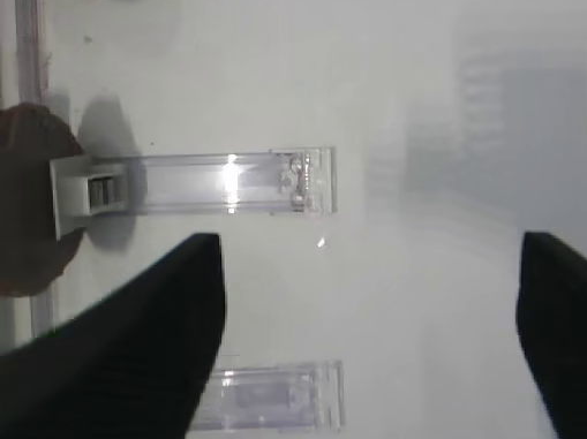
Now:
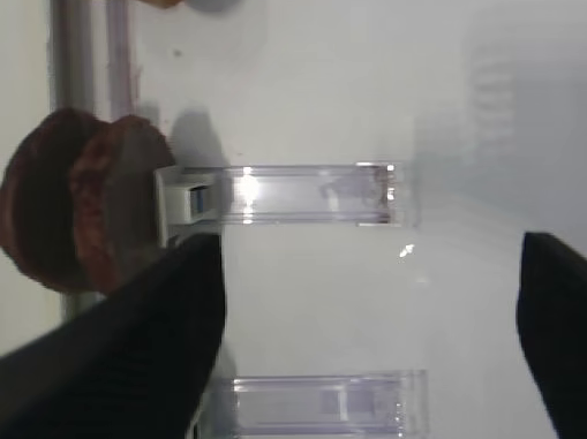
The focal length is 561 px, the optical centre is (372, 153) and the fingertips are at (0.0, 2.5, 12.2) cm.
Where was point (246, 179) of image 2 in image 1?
[158, 168]
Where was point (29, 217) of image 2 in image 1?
out of view
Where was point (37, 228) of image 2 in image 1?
out of view
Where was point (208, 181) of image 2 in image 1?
[116, 171]
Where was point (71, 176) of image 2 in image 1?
out of view
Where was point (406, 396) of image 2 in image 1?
[321, 388]
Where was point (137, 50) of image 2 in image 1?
[47, 36]
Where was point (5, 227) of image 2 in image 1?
out of view
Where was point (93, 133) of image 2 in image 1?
out of view
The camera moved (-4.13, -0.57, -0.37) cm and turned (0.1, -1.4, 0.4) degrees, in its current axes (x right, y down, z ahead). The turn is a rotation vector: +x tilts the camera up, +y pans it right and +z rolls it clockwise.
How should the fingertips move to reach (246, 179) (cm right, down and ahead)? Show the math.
Same point in image 1: (158, 168)
Lens distortion: small
With the camera's turn undone = (158, 168) rotated by (-0.1, 1.4, -0.4) degrees = (174, 170)
Disparity in x = 174 - 246 = -72 px
Pixels from centre = 174 - 372 = -198 px
Depth = (focal length · move right - pixels from centre · move ahead) / disparity = (561 · (-4.13) - (-198) · (-0.37)) / (-72) = (-2316.93 - 73.26) / (-72) = -2390.19 / (-72) = 33.2 cm
Right of the camera = (x - centre x) · depth / focal length = (246 - 372) · 33.2 / 561 = -7.5 cm
Down from the camera = (y - centre y) · depth / focal length = (179 - 153) · 33.2 / 561 = 1.5 cm
From the fingertips = (right, down, depth) - fingertips = (-7.5, 1.5, 33.2) - (0.0, 2.5, 12.2) = (-7.5, -1.0, 21.0) cm
Between the fingers? no
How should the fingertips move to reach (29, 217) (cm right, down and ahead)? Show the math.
Same point in image 1: out of view, so can't triangulate
Depth by eye ≈ 24.7 cm
Right of the camera ≈ -14.9 cm
Down from the camera ≈ 2.8 cm
From the fingertips = (right, down, depth) - fingertips = (-14.9, 2.8, 24.7) - (0.0, 2.5, 12.2) = (-14.9, 0.3, 12.5) cm
Between the fingers? no
